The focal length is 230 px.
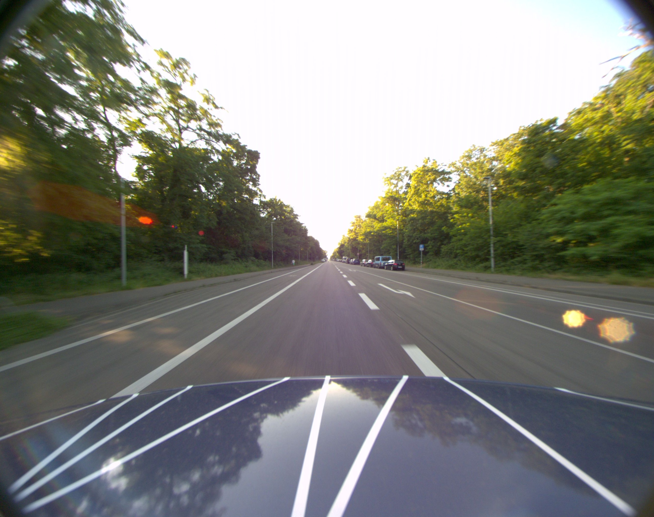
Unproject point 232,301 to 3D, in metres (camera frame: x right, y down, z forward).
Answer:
(-4.15, 1.75, 9.88)

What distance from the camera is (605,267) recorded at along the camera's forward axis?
44.9 ft

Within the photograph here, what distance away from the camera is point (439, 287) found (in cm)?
1277

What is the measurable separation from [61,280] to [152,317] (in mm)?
9027

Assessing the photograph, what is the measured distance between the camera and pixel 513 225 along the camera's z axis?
62.8 ft

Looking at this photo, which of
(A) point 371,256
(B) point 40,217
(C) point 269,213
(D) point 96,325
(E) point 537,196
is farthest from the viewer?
(A) point 371,256

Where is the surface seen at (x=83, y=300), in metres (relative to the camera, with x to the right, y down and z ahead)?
(-11.29, 1.79, 10.60)

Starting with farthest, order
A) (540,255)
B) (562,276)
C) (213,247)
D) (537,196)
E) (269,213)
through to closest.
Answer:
(269,213) > (213,247) > (537,196) > (540,255) > (562,276)

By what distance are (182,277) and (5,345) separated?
15500 millimetres

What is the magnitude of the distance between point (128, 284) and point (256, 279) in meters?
9.55

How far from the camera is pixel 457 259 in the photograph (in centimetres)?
2841

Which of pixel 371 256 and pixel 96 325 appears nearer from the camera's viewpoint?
pixel 96 325

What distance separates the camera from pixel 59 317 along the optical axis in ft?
24.4

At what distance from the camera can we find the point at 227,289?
14.8m

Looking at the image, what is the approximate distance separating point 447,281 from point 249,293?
44.2 feet

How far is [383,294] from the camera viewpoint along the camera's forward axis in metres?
10.3

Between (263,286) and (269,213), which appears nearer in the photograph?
(263,286)

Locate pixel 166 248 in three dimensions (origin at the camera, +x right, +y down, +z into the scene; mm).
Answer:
(-16243, -1323, 23113)

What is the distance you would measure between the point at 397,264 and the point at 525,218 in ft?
45.2

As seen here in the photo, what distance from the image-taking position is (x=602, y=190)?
1458 centimetres

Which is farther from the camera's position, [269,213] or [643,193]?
[269,213]

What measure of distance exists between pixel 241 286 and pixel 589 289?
19355 millimetres

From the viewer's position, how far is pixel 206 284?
17.4 m
